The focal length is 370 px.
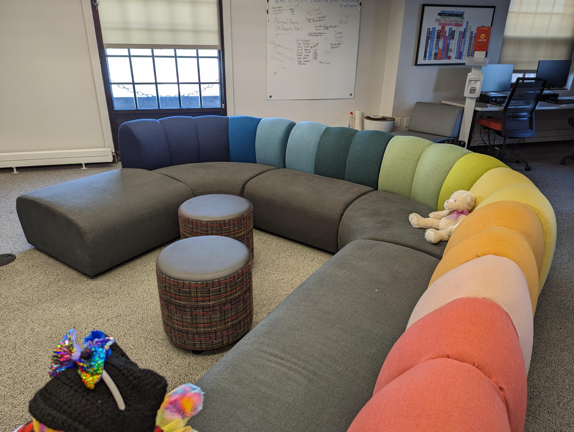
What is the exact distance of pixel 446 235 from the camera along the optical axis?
1939 mm

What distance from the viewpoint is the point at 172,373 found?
160 cm

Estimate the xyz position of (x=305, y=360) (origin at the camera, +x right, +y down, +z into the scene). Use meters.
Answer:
(0.06, 0.46, 1.19)

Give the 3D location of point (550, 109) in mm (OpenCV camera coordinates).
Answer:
(3560, -1444, 5027)

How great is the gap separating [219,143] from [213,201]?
3.62 feet

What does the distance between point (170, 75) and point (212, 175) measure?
2.21m

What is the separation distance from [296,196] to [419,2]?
3494 mm

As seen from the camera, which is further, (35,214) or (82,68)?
(82,68)

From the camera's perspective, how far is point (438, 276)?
1283 millimetres

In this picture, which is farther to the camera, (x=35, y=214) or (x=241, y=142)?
(x=241, y=142)

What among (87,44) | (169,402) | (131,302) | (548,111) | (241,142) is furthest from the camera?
(548,111)

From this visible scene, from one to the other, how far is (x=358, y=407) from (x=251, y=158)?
8.49 feet

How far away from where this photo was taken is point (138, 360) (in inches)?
65.7

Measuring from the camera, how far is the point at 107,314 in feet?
6.40

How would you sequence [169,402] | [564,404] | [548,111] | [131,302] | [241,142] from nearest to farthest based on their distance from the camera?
[169,402] < [564,404] < [131,302] < [241,142] < [548,111]

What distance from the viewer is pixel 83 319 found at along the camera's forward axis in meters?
1.91

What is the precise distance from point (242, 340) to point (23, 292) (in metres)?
1.56

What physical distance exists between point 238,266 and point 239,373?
0.57 m

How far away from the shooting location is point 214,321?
1.63 meters

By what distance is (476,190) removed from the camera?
2.09m

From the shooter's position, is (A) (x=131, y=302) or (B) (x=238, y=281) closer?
(B) (x=238, y=281)

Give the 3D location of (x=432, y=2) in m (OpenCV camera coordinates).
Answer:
(1.79, -2.63, 4.57)

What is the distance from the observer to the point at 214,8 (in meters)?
4.20
